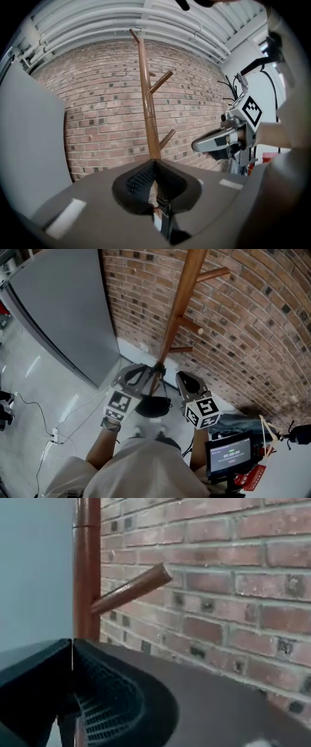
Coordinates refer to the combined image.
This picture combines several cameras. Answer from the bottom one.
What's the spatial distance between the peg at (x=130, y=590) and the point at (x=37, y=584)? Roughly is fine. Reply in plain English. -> The 3D distance between the peg at (x=130, y=590) and the point at (x=37, y=584) comes to 653 mm.
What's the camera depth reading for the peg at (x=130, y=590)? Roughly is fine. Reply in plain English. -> The peg at (x=130, y=590) lies at roughly 165 mm from the camera.
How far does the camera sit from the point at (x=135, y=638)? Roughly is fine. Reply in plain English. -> The point at (x=135, y=638) lies at roughly 664 mm from the camera.
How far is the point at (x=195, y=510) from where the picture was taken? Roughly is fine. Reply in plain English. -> The point at (x=195, y=510) appears at a camera distance of 405 mm.
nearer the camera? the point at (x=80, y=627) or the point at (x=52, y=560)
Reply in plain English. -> The point at (x=80, y=627) and the point at (x=52, y=560) differ in depth, and the closer of them is the point at (x=80, y=627).
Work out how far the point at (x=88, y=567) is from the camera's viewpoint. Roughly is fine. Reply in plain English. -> By my estimate, the point at (x=88, y=567) is 171 mm from the camera.
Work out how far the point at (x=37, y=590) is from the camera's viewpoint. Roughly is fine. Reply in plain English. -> From the viewpoint of this photo, the point at (x=37, y=590) is 635 mm away.
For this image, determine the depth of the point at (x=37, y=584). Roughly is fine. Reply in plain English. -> The scene depth at the point at (x=37, y=584) is 626 mm.
